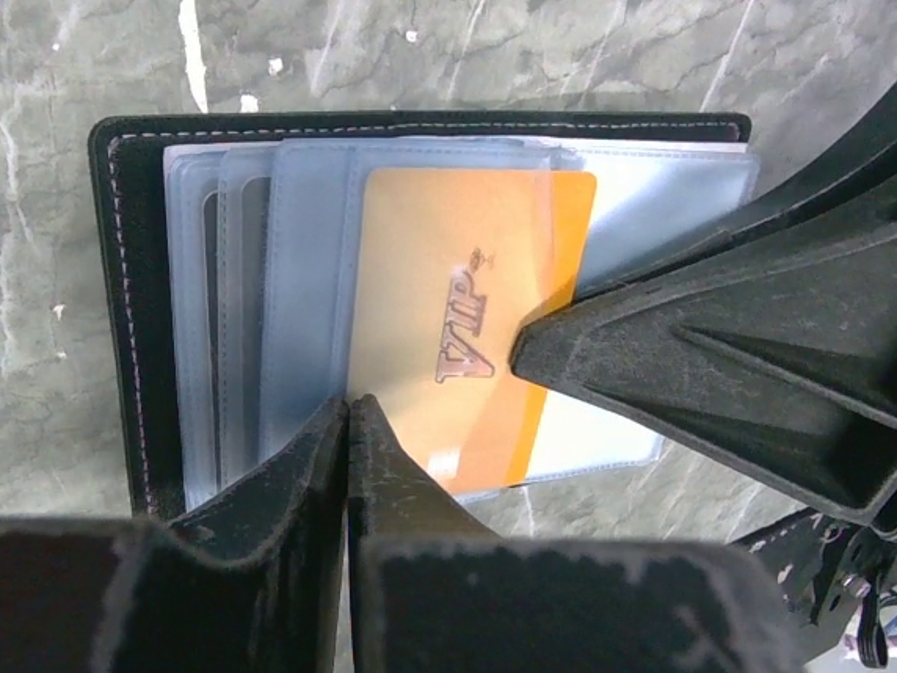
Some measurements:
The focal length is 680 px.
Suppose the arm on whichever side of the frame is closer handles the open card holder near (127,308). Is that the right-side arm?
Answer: no
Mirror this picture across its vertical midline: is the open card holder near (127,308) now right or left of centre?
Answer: right
